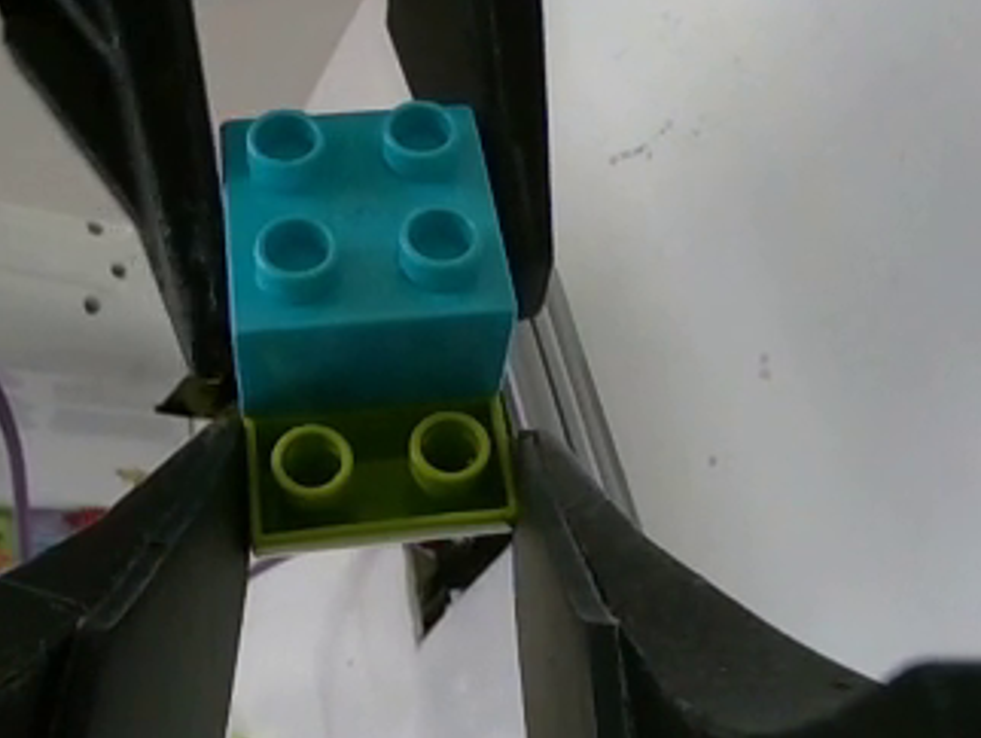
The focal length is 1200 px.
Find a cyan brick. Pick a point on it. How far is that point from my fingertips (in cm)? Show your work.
Where the fingertips would meet: pixel (381, 450), depth ≈ 14.9 cm
Cyan brick: pixel (364, 242), depth ≈ 13.6 cm
Forward = object depth − fingertip depth = 13.6 − 14.9 = -1.3 cm
Right of the fingertips ≈ -0.2 cm
Down from the fingertips ≈ -2.5 cm
Distance = √(forward² + right² + down²) = √((-1.3)² + (-0.2)² + (-2.5)²) = 2.8 cm
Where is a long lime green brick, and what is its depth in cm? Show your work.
Position in the image: (373, 474)
Edge pixels: (375, 410), (386, 538)
Size in pixels = √((386 − 375)² + (538 − 410)²) = 128 px
Real size ≈ 1.5 cm
Depth = focal length × real size / size in pixels = 1200 × 1.5 / 128 = 14.1 cm
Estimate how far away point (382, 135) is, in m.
0.140
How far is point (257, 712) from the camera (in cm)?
75.6
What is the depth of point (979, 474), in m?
0.331
